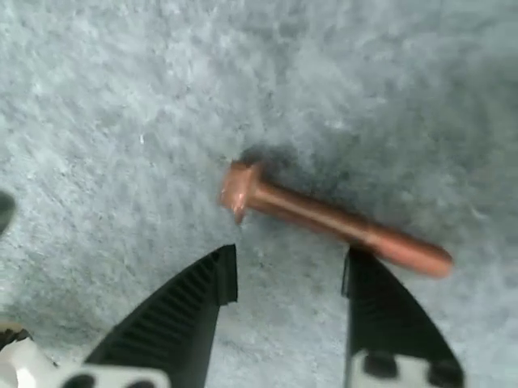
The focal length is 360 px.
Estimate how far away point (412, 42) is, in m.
0.09
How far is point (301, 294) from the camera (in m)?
0.14
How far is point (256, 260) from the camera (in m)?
0.14
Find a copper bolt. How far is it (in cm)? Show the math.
Pixel: (324, 219)
Opposite edges: (222, 186), (437, 245)
Apparent size = √((437 - 222)² + (245 - 186)²) = 223 px
True size ≈ 7.1 cm
Depth = focal length · true size / apparent size = 360 · 7.1 / 223 = 11.5 cm
